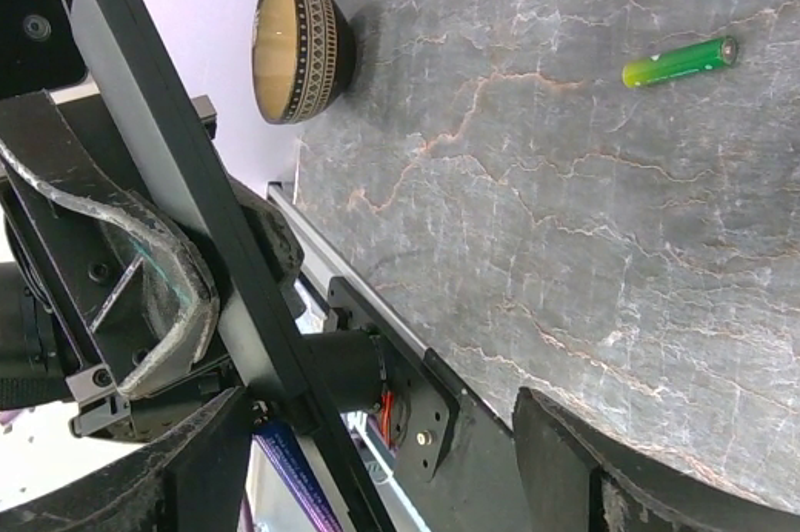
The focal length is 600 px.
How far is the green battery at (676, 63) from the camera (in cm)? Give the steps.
Physical span ~ 4.2 cm
Edges: (624, 77), (737, 48)
Span in the image = sqrt((737 - 624)**2 + (77 - 48)**2) = 117 px
Distance = focal length * physical span / span in the image = 600 * 4.2 / 117 = 21.5 cm
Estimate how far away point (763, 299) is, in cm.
21.3
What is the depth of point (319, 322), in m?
0.557
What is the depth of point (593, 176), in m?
0.276
